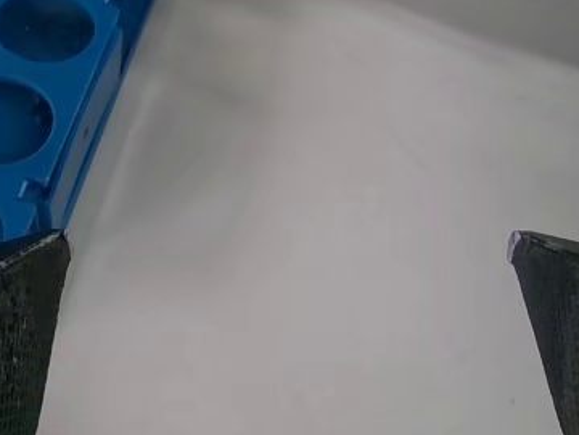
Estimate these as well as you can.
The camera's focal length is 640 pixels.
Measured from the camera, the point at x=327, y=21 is 27.0cm away.
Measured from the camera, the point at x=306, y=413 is 19.1cm away.
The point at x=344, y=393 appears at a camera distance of 19.7cm.
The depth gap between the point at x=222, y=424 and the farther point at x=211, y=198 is 3.4cm.
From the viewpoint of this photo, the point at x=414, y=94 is 26.4cm away.
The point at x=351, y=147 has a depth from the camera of 24.2cm.
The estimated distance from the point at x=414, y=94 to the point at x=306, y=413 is 13.9cm.
